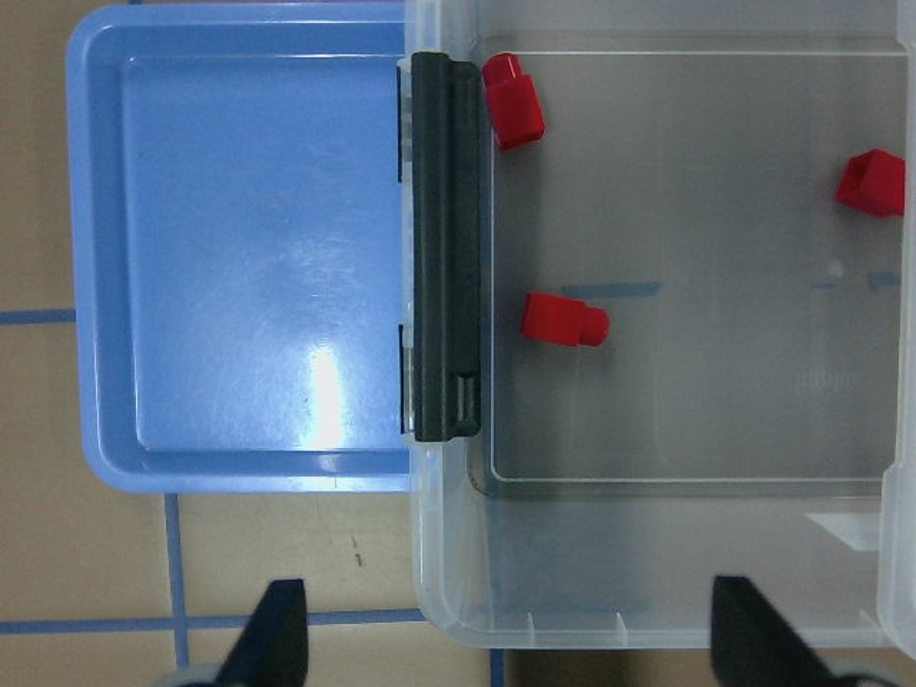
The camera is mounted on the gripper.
Q1. From the wrist camera, does the red block at 873,185 show up left or right of the gripper?
A1. right

Q2. How far in front of the tool tip does the red block at 873,185 sit along the gripper's axis, ignoring sideways offset?
A2. 30.3 centimeters

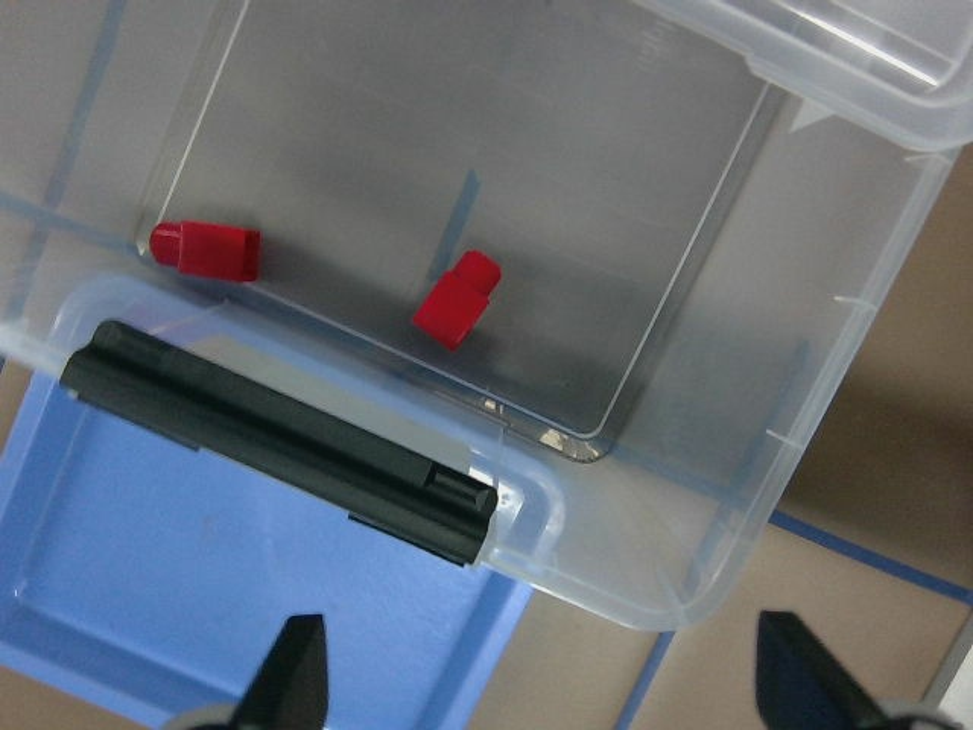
Q3. From the wrist camera, does the red block at 201,250 show up left or right of the gripper?
A3. left

Q4. How far in front of the tool tip does the black latch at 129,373 sit along the gripper's axis, ignoring sideways offset?
A4. 12.5 centimeters

